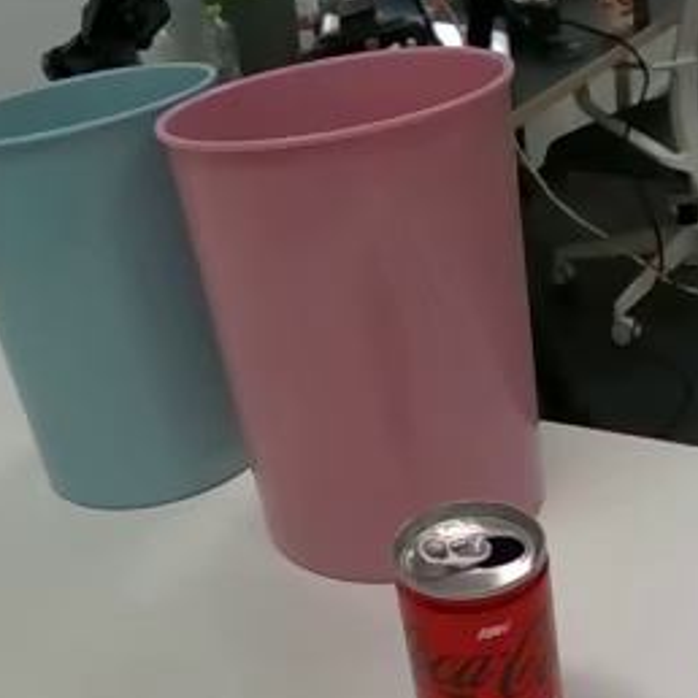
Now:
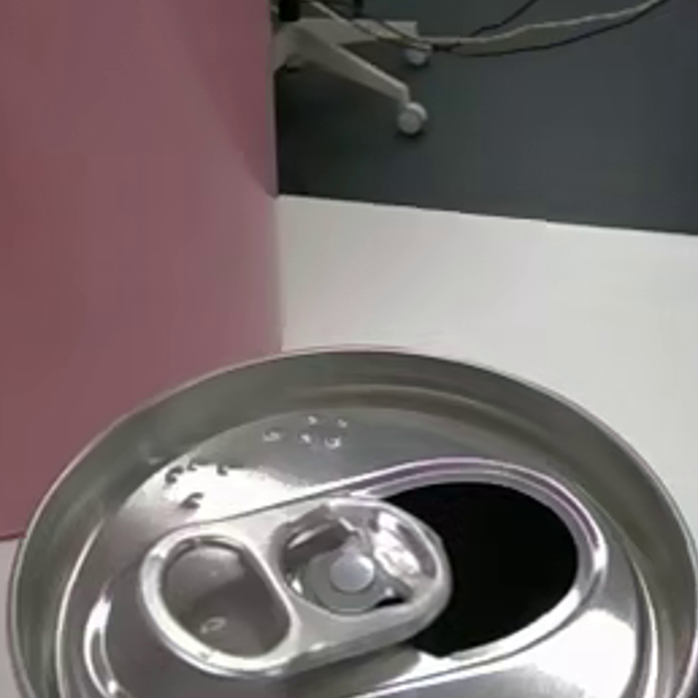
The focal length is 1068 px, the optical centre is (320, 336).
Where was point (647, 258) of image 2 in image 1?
out of view
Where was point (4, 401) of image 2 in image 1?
[395, 516]
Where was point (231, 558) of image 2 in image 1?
[436, 542]
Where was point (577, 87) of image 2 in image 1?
out of view
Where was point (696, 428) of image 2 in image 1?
out of view
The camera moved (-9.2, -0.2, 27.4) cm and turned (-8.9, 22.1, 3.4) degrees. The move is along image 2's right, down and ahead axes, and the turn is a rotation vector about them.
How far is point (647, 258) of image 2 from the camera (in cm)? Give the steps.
In image 1: out of view, so can't triangulate
Estimated depth: about 30.9 cm
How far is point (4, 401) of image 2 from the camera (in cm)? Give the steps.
In image 1: (395, 516)
Lens distortion: small
Without the rotation = (395, 516) rotated by (8.9, -22.1, -3.4) degrees = (-21, 359)
Disparity in y = 359 - 401 = -42 px
Pixels from centre = 359 - 336 = 23 px
Depth = (focal length * move down - pixels from centre * move ahead) / disparity = (1068 * (-0.2) - 23 * 27.4) / (-42) = (-213.6 - 630.2) / (-42) = -843.8 / (-42) = 20.1 cm
